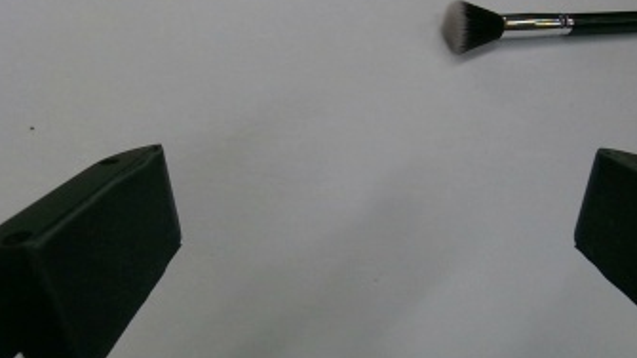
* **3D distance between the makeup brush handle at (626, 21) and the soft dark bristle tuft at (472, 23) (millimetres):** 105
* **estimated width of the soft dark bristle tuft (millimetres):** 31
